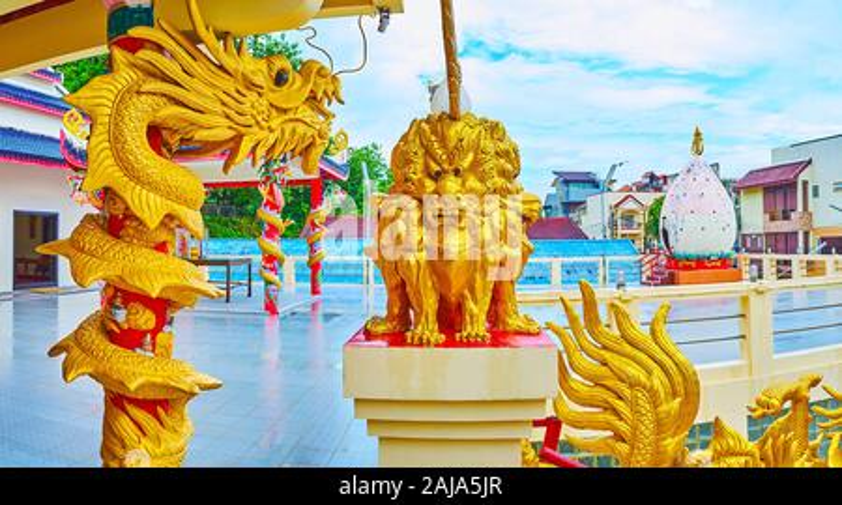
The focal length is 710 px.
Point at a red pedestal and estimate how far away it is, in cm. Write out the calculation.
Location: (453, 343)
Endpoints: (348, 341), (554, 345)
Apparent span = sqrt((554 - 348)^2 + (345 - 341)^2) = 206 px
Actual span ≈ 82.2 cm
Depth = focal length * actual span / apparent span = 710 * 82.2 / 206 = 283.3 cm
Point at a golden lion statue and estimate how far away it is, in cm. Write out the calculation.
Location: (453, 232)
Endpoints: (440, 343), (464, 115)
Apparent span = sqrt((464 - 440)^2 + (343 - 115)^2) = 229 px
Actual span ≈ 92.8 cm
Depth = focal length * actual span / apparent span = 710 * 92.8 / 229 = 287.7 cm
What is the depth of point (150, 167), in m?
2.75
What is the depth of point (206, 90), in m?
2.79
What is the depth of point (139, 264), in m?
2.75
